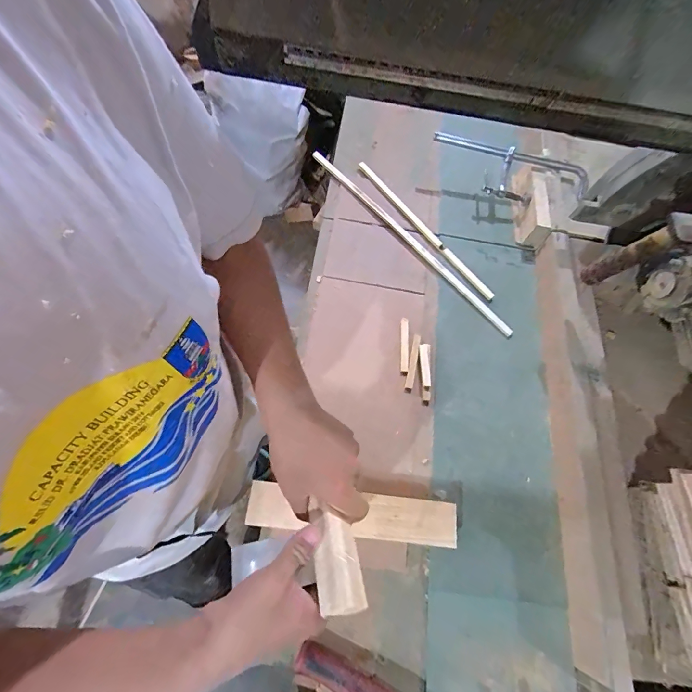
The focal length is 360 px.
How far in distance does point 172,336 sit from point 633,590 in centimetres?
63.3

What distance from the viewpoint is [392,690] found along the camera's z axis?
1.589 feet

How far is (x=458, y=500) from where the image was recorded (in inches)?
22.92

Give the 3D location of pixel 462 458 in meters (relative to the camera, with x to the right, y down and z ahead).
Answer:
(0.194, 0.188, 0.603)

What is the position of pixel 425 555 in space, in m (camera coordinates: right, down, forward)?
(0.121, 0.319, 0.552)

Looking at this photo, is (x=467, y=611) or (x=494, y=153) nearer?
(x=467, y=611)

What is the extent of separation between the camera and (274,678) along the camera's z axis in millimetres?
1029

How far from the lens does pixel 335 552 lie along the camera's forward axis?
32.7cm

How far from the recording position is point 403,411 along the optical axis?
0.630 m

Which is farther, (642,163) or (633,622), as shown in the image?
(642,163)

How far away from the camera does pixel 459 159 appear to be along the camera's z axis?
821 mm

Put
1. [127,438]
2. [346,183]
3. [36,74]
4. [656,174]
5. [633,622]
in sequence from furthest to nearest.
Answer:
[346,183] → [656,174] → [633,622] → [127,438] → [36,74]

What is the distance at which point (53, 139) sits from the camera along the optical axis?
0.546 ft

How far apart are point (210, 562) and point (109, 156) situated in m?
0.609

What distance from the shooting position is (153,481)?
11.77 inches

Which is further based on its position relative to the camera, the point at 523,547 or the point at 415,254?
the point at 415,254

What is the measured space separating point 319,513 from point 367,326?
396mm

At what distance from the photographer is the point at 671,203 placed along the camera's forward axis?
0.560 metres

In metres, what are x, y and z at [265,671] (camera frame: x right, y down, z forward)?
(-0.231, 0.939, 1.043)

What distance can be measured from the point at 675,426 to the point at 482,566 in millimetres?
434

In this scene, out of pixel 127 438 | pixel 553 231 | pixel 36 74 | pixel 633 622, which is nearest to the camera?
pixel 36 74

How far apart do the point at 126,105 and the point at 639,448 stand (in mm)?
904

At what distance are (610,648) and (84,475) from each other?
0.663 m
